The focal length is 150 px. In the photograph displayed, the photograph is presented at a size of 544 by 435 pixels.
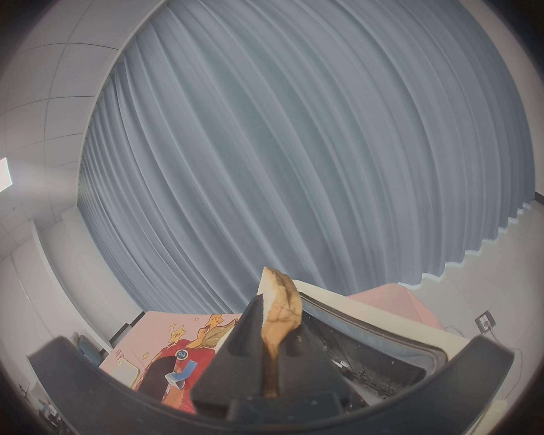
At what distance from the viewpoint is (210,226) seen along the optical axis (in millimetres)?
941

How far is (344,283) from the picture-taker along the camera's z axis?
2.740ft

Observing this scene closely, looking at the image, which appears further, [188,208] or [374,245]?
[188,208]

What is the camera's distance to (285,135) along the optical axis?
61.0 cm

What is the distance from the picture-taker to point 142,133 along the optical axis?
0.781 meters

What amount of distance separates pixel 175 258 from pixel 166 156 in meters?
0.794

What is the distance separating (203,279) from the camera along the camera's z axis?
108.5 centimetres

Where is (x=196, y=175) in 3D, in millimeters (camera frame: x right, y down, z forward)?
(-423, -235, 785)

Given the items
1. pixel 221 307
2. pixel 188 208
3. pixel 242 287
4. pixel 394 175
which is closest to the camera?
pixel 394 175

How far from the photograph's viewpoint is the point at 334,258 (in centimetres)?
77.9

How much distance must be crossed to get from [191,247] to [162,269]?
0.713 m

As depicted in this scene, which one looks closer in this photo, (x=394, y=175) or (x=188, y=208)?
(x=394, y=175)

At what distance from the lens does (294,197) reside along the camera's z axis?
70.2 centimetres

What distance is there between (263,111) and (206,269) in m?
1.061

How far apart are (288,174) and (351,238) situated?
44.4 centimetres

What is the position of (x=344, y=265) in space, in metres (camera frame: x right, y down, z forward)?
(0.405, 0.268, 0.781)

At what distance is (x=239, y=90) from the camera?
57.0cm

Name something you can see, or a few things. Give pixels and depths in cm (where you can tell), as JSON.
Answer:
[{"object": "toaster", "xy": [371, 330]}, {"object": "table", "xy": [167, 331], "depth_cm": 40.4}, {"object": "blue-grey curtain", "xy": [312, 141], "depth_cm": 59.1}, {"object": "bread", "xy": [280, 302]}]
